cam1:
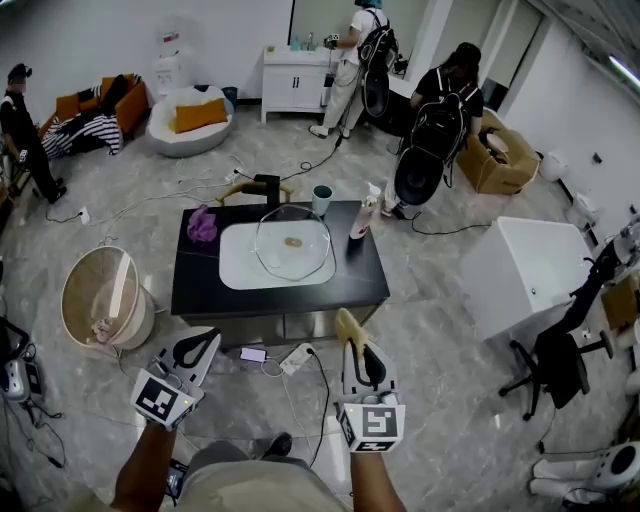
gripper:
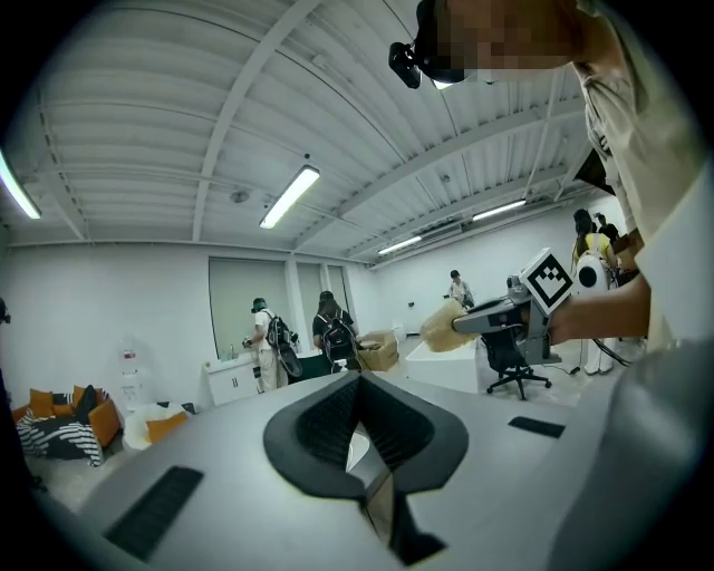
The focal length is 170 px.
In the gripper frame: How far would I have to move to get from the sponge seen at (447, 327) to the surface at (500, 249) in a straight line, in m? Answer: 4.95
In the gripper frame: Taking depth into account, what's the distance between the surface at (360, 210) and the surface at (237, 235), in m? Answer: 2.29
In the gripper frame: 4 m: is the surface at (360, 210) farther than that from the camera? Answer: no
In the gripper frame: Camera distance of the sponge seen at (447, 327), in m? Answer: 0.26
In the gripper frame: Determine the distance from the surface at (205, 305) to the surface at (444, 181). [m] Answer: 4.31
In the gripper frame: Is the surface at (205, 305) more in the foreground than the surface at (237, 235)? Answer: yes
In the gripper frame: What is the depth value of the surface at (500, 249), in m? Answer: 3.52
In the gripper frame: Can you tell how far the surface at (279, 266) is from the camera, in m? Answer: 3.53
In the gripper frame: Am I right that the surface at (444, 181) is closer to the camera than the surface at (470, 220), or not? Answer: yes
